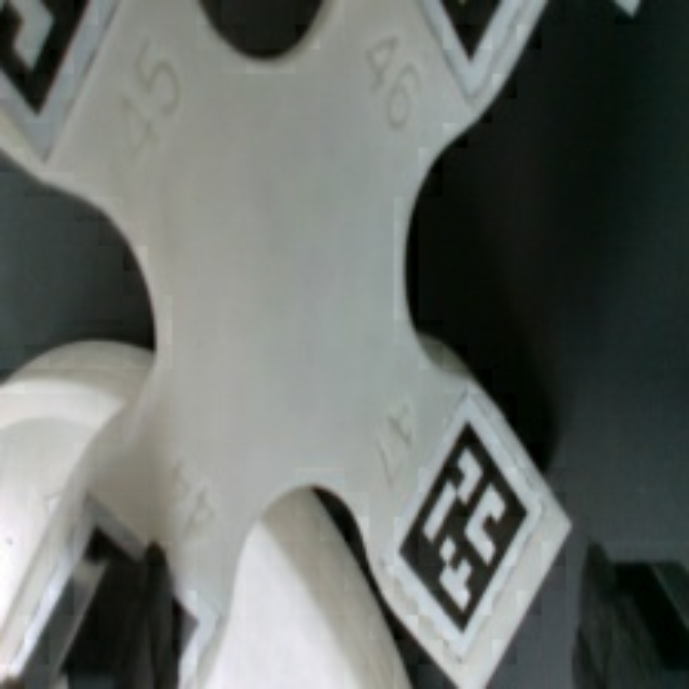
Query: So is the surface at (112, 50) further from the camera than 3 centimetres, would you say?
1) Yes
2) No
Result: 1)
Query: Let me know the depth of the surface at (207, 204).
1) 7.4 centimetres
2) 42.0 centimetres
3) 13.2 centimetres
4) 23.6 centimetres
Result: 1)
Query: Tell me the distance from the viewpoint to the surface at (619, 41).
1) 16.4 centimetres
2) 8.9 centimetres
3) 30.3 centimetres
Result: 2)
